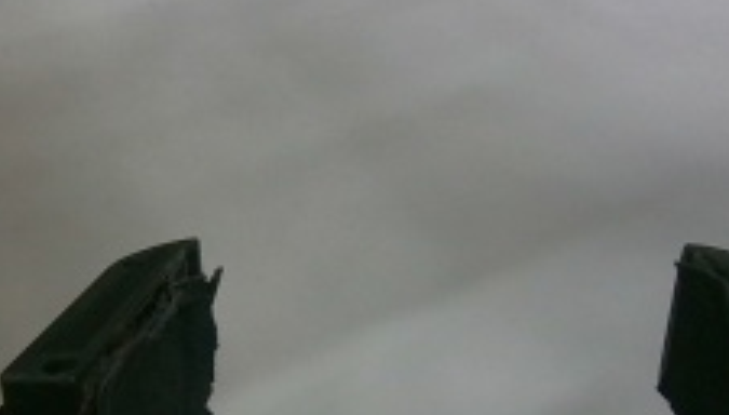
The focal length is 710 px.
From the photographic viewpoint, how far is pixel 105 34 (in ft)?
1.163

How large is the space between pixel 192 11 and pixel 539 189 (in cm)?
20.9

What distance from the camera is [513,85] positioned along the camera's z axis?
1.009 feet

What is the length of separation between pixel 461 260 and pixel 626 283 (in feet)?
0.174

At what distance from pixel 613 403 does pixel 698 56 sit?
19.5cm

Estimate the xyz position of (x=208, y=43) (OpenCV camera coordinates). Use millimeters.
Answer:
(-74, -77, 344)

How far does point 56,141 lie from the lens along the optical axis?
0.291 metres

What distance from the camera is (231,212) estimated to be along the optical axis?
25.4 centimetres

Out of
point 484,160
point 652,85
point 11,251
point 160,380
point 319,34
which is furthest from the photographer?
point 319,34

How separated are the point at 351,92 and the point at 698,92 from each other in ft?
0.480

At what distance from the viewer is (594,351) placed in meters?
0.203

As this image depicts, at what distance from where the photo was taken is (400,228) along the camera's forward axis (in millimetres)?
245

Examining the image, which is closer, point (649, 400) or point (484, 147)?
point (649, 400)

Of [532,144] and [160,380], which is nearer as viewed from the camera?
[160,380]

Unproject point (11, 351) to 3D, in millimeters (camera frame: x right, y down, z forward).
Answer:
(-106, 44, 210)

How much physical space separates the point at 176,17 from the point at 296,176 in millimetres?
146

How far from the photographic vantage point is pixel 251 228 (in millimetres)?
248

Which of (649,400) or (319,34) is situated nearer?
(649,400)

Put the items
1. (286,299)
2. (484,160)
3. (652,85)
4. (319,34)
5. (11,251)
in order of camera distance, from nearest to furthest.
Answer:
(286,299)
(11,251)
(484,160)
(652,85)
(319,34)

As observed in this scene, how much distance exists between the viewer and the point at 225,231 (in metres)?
0.247

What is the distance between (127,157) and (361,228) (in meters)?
0.102

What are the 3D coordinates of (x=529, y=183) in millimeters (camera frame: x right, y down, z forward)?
(61, -9, 259)

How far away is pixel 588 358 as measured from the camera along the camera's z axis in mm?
201
